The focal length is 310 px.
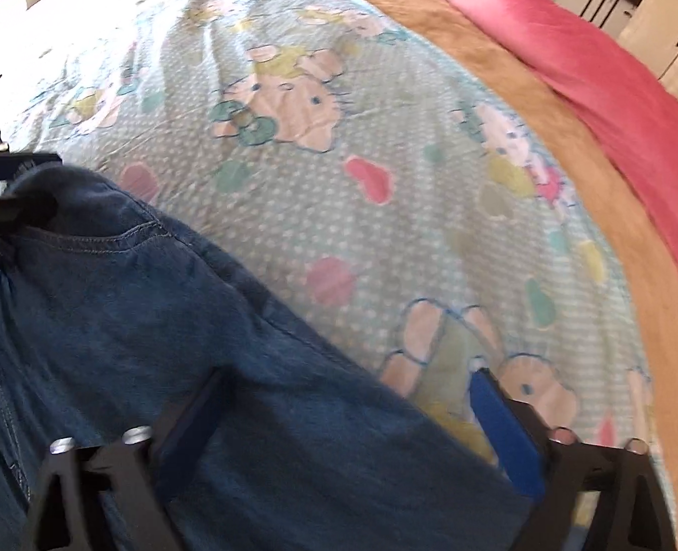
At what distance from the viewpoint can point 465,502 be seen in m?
0.090

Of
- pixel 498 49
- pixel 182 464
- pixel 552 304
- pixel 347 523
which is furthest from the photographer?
pixel 498 49

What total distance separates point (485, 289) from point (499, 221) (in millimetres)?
48

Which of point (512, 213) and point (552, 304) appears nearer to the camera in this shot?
point (552, 304)

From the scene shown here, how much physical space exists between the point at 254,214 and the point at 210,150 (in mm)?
53

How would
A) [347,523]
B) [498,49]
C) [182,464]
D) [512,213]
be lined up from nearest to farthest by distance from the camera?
[182,464], [347,523], [512,213], [498,49]

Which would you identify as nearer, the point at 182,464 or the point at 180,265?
the point at 182,464

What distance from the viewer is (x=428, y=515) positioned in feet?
0.286

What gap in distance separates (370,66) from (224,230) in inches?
7.09

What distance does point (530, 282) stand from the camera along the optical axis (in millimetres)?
148

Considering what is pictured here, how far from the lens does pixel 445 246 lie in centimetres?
14.8

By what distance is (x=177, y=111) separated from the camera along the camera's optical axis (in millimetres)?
160

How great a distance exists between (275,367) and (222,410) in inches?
0.99

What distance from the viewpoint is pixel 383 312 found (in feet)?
0.429

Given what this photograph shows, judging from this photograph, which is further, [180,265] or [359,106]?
[359,106]

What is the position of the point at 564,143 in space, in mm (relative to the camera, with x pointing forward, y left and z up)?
(224, -223, 136)

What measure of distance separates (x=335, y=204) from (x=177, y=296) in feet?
0.280

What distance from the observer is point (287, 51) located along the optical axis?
19.7 cm

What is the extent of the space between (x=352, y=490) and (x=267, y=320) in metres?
0.069

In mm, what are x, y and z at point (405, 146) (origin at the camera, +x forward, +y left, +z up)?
(171, -40, 79)

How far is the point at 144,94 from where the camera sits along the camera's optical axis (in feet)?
0.545

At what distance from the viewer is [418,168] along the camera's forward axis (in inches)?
6.53

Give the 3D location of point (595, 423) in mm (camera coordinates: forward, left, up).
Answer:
(115, -149, -85)
